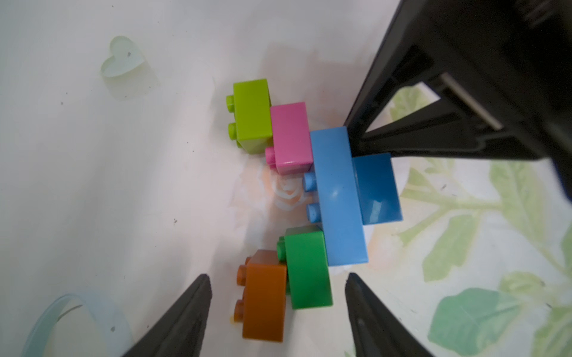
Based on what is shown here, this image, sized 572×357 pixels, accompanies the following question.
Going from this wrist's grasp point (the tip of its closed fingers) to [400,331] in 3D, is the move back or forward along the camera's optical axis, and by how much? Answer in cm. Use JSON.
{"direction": "back", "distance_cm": 3.0}

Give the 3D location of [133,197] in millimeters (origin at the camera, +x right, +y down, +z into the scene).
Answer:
(-106, 17, 145)

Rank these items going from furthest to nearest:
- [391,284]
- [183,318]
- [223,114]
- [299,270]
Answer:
[223,114]
[391,284]
[299,270]
[183,318]

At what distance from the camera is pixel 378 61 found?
8.1cm

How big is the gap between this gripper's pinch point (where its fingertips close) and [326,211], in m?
0.040

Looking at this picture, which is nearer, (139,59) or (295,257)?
(295,257)

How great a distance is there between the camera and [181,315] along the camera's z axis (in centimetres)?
6.8

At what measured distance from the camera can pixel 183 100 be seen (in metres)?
0.153

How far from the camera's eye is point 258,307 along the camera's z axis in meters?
0.101

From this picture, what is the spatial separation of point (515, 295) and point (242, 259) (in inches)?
6.63

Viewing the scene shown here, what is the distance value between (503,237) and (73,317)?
28.5 cm

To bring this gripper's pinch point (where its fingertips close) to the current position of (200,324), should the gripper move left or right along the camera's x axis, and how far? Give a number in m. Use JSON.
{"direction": "left", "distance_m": 0.032}

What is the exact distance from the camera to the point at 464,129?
84 mm

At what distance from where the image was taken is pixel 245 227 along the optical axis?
0.448 feet

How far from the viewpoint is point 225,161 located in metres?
0.144

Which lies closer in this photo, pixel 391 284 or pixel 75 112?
pixel 391 284

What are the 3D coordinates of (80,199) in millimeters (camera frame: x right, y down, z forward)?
(-146, 19, 146)

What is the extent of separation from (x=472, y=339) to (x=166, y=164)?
22.3 centimetres

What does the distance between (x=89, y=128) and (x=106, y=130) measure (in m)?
0.014

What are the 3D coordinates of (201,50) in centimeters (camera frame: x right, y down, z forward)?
(-6.2, -9.0, 15.8)

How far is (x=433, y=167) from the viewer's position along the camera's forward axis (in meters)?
0.134

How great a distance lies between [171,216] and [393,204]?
0.141 m

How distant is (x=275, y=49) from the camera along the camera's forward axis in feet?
0.506

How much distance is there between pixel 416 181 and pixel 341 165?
0.065 meters

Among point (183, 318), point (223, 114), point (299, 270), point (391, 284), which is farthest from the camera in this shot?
point (223, 114)

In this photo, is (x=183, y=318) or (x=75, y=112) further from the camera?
(x=75, y=112)

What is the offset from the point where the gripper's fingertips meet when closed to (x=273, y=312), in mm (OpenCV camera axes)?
(-3, 15, 5)
